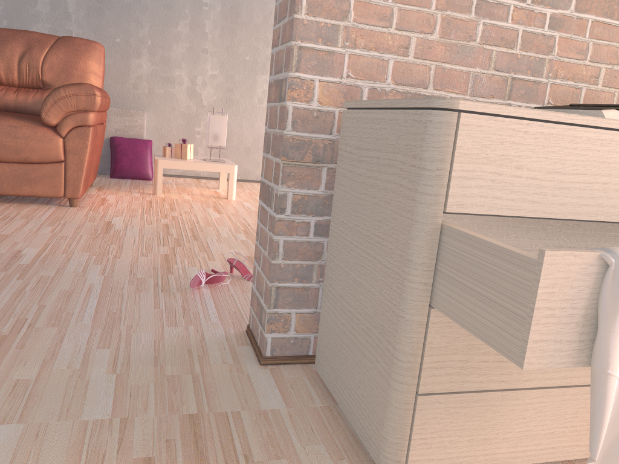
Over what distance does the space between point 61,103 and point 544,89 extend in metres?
2.33

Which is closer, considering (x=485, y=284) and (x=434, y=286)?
(x=485, y=284)

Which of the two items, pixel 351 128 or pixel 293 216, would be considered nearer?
pixel 351 128

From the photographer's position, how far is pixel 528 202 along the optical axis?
2.67 ft

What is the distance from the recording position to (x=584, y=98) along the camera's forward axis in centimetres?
134

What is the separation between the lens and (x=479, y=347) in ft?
2.78

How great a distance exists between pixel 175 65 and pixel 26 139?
2017 mm

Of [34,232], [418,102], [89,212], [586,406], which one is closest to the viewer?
[418,102]

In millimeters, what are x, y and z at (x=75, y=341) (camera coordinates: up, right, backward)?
(-259, -556, -1273)

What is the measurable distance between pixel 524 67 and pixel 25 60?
3.06 meters

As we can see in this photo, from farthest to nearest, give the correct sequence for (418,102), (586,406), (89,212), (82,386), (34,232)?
(89,212) → (34,232) → (82,386) → (586,406) → (418,102)

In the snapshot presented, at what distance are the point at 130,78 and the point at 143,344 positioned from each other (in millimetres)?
3618

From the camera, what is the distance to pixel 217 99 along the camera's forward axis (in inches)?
182

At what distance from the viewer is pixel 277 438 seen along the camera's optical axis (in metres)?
0.96

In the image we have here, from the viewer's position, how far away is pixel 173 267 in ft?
6.42

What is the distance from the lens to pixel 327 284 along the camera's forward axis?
116 centimetres

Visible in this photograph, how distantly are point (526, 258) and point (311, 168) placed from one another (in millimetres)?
644

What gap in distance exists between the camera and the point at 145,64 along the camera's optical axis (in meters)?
4.40

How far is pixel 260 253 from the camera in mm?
1320

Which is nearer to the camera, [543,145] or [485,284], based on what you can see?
[485,284]

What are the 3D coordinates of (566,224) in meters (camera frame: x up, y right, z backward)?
(0.01, 0.49, -1.02)

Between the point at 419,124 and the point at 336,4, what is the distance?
47 centimetres

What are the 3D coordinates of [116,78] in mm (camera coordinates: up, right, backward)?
(1252, -1567, -4362)
